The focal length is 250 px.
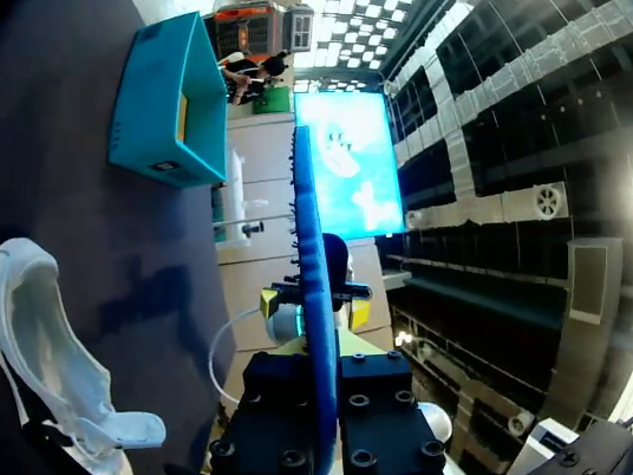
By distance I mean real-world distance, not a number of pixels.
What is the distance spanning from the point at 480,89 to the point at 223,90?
5.07 m

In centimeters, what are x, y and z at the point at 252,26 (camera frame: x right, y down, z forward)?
(-80.3, -244.0, 206.7)

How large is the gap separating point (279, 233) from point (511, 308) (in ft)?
14.19

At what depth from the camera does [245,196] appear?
239.7 centimetres

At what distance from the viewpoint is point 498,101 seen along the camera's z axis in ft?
10.25

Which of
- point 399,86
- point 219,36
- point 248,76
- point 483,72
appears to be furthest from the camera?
point 399,86

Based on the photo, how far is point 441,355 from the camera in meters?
5.36

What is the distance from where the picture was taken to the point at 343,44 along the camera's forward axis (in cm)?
524.4

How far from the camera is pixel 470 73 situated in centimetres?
355.8

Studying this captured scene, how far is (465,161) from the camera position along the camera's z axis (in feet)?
14.24

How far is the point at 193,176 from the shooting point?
528 mm

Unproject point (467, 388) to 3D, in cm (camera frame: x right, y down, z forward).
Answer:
(352.6, 365.7, 437.2)

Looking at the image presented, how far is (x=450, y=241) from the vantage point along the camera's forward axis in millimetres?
5435

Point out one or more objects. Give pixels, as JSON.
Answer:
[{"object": "insole", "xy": [314, 286]}, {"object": "shoe", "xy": [45, 346]}]

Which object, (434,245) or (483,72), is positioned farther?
(434,245)

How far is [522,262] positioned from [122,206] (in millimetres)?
5275

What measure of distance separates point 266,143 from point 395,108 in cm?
555.6

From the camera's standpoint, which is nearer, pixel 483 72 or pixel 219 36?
pixel 219 36
